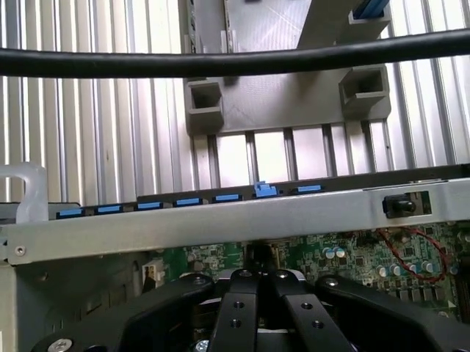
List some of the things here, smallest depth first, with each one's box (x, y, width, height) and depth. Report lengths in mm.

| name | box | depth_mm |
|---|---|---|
| blue plastic clip | [214, 194, 28, 8] | 143 |
| blue plastic clip | [297, 185, 25, 8] | 143 |
| blue plastic clip | [176, 198, 25, 9] | 144 |
| blue plastic clip | [137, 202, 25, 8] | 145 |
| blue plastic clip | [97, 205, 24, 9] | 146 |
| blue plastic clip | [58, 208, 25, 8] | 146 |
| blue plastic clip | [254, 181, 24, 16] | 156 |
| red wire | [377, 228, 70, 55] | 258 |
| gray plastic bracket | [186, 80, 38, 55] | 260 |
| green circuit board | [156, 221, 314, 98] | 262 |
| gray plastic bracket | [336, 6, 55, 38] | 266 |
| gray plastic bracket | [339, 65, 50, 55] | 282 |

